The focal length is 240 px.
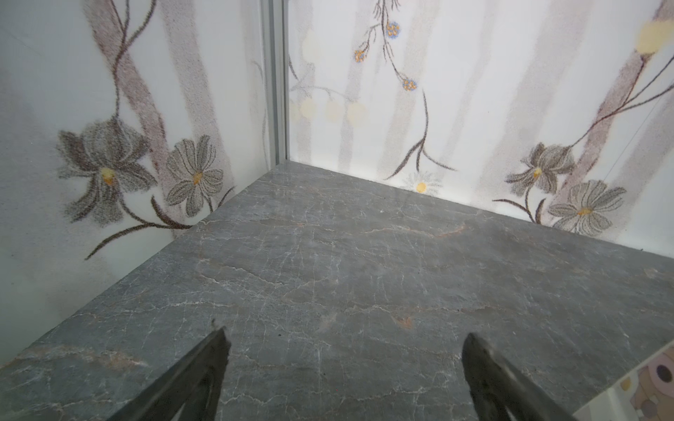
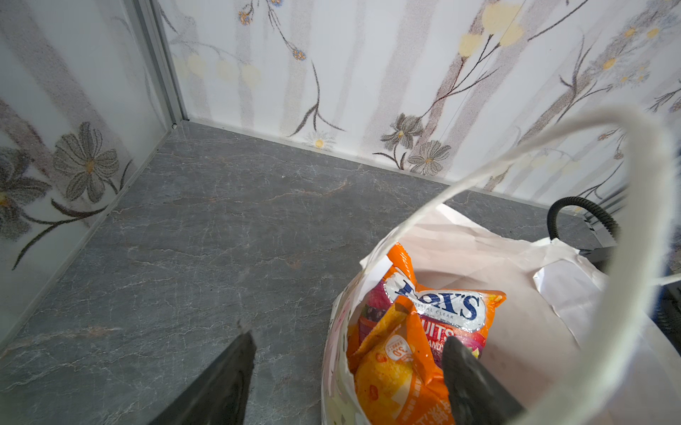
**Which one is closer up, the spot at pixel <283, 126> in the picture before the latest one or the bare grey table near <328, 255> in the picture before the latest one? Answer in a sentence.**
Pretty sure it's the bare grey table near <328, 255> in the picture before the latest one.

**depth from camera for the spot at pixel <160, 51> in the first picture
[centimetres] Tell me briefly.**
I'd say 26.2 centimeters.

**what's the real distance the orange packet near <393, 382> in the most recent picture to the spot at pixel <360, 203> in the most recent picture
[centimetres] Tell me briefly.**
About 37.1 centimeters.

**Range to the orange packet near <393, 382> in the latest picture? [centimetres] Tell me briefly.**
15.2 centimeters or so.

